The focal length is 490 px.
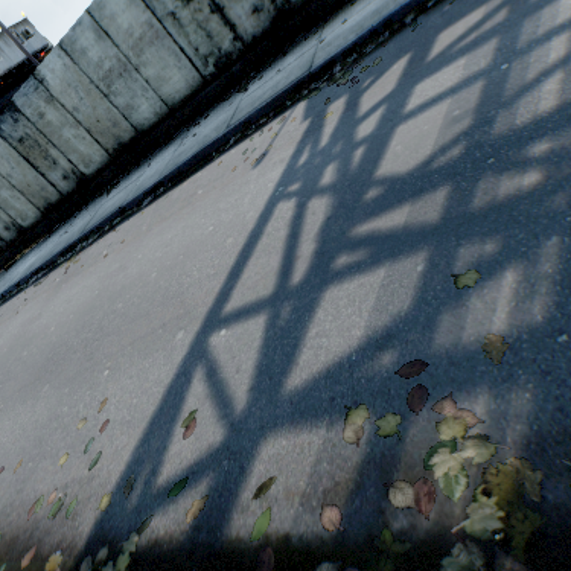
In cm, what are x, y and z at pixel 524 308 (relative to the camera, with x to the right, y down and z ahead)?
(116, 11, 267)

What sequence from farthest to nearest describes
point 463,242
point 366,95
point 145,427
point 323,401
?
point 366,95 > point 145,427 > point 463,242 > point 323,401

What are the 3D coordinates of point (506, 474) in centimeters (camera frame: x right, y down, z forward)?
(86, 76, 215)

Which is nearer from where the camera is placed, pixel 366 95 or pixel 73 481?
pixel 73 481

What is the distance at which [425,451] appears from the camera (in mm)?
2415

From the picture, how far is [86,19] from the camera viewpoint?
1053cm

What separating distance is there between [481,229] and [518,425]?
1.39 metres

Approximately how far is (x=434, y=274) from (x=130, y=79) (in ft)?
35.0

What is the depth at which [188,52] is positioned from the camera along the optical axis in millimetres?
10822

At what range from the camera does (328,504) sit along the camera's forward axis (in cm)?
250

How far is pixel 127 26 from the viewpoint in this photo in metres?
10.6

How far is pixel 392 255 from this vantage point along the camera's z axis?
3618 mm

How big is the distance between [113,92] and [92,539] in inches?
436

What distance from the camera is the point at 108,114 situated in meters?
12.1

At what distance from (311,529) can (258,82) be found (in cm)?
931

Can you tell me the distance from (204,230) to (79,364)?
237 cm

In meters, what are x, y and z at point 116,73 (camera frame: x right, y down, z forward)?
(-4.16, -5.19, 11.32)

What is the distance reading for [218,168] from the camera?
8.16 m

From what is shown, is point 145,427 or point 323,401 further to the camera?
point 145,427

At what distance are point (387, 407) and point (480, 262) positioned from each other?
1039 millimetres

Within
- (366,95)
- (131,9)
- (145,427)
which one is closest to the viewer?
(145,427)

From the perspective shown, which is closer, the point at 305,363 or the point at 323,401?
the point at 323,401

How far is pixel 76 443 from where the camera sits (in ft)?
14.6
